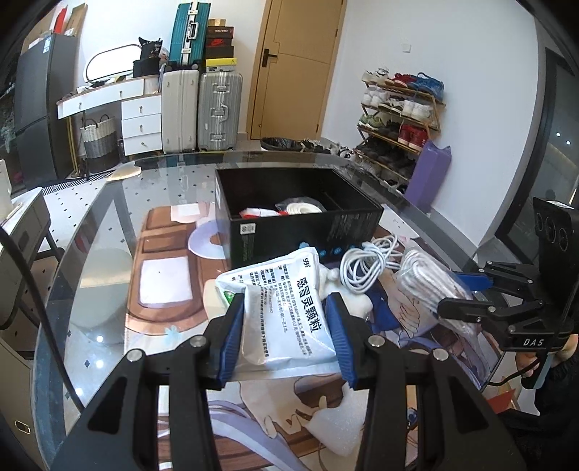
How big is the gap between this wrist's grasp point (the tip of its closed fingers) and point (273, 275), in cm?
1.6

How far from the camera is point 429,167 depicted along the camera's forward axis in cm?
117.0

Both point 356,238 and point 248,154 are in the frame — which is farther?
point 248,154

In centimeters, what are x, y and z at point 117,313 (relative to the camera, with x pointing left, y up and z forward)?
(16.7, -7.1, 16.0)

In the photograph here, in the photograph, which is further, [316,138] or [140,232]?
[316,138]

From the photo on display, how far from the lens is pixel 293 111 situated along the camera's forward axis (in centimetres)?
223.6

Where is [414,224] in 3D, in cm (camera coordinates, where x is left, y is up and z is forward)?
(-25.2, 3.2, 39.5)

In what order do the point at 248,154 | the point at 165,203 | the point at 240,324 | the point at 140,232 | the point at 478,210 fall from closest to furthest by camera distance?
the point at 240,324 < the point at 140,232 < the point at 165,203 < the point at 248,154 < the point at 478,210

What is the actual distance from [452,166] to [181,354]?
1.760 m

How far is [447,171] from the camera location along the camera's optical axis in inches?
49.31

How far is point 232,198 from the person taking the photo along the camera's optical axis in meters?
0.284

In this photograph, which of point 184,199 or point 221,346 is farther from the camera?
point 184,199

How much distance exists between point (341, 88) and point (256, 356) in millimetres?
2697

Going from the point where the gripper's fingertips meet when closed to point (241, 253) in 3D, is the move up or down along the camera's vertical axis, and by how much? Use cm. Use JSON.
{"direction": "up", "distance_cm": 2.3}

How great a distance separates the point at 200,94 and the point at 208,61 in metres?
0.318

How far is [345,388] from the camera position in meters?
0.143

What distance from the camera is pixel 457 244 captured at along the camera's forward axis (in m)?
0.383

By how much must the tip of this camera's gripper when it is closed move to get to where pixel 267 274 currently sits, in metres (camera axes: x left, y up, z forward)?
(0.012, 0.015, 0.003)

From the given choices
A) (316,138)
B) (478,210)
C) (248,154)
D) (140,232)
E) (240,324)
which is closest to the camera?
(240,324)

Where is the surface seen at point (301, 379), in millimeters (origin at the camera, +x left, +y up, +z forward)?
(-11, -110, 153)

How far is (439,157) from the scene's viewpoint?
1.111 metres

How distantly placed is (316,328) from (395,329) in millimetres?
143

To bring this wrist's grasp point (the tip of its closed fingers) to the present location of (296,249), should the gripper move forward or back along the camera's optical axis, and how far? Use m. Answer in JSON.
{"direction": "forward", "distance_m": 0.096}

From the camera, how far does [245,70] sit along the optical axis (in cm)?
173.0

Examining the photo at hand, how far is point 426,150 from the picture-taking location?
3.755 feet

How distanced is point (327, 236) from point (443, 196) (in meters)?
1.586
